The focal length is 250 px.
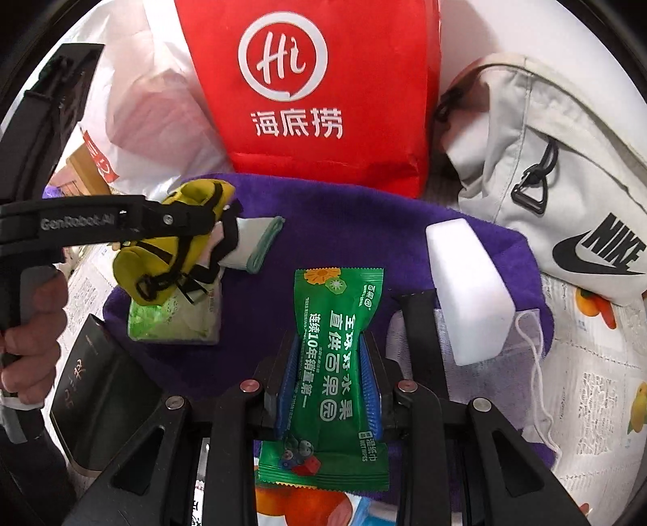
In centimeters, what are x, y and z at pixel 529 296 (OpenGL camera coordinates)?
(13.8, -1.5, -13.1)

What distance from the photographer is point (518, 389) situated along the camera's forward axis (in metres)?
0.10

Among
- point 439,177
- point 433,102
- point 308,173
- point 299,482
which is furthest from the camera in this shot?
point 439,177

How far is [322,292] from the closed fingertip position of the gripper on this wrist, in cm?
2.8

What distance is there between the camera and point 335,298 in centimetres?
13.2

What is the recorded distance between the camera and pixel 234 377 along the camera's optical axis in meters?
0.16

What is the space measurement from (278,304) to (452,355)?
13.1 cm

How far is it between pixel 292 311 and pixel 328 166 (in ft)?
0.44

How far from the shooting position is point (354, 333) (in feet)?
0.39

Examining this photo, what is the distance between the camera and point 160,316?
14.9 cm

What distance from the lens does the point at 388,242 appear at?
209mm

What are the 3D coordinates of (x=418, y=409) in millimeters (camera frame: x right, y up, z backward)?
(26, -40, -63)

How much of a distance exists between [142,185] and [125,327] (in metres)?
0.20

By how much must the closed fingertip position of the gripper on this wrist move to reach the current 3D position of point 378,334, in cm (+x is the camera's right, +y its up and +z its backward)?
(3.3, -0.4, -3.7)

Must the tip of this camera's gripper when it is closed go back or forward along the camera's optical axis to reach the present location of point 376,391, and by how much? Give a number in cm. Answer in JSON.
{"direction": "back", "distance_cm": 5.5}

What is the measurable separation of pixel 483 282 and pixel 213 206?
0.17 metres

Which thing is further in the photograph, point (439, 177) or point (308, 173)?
point (439, 177)

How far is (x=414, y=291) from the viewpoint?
6.94 inches

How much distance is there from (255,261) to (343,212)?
8.9 cm

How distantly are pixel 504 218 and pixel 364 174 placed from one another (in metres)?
0.13

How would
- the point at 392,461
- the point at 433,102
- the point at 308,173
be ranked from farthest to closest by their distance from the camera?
the point at 308,173 → the point at 433,102 → the point at 392,461

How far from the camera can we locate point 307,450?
77 millimetres

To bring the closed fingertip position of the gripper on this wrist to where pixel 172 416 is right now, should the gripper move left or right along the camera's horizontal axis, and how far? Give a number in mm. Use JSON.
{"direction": "left", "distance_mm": 47}

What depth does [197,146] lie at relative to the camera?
250 millimetres

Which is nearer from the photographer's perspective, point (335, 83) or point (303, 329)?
point (303, 329)

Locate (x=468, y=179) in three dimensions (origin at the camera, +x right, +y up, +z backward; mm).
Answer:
(129, 90, -194)

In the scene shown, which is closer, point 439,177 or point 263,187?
point 263,187
